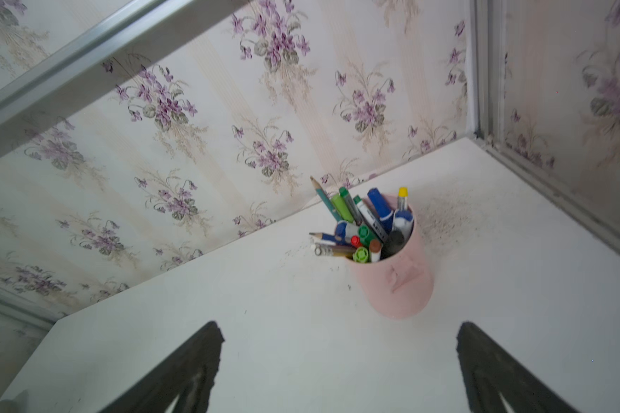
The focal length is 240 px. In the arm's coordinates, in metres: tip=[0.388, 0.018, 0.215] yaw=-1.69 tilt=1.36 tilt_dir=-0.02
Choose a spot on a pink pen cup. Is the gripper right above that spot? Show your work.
Pink pen cup: pixel (396, 283)
Where the gripper would land: below the image
Error right in the image ≈ 0.010 m
Error up in the image ≈ 0.106 m
Image right, in the arm's axes = (cos(yaw), sin(yaw)) = (cos(-1.69), sin(-1.69)) = (-0.119, -0.993)
Image up, in the arm's axes = (-sin(yaw), cos(yaw)) = (0.993, -0.119)
Move = error right × image right + error up × image up = 0.010 × (-0.119, -0.993) + 0.106 × (0.993, -0.119) = (0.104, -0.023) m
Target = tip + move = (0.388, 0.018) + (0.104, -0.023) = (0.492, -0.005) m
Distance to move = √(0.104² + (-0.023)²) = 0.107 m
Lined up (within 0.02 m)? 0.107 ≥ 0.02, so no
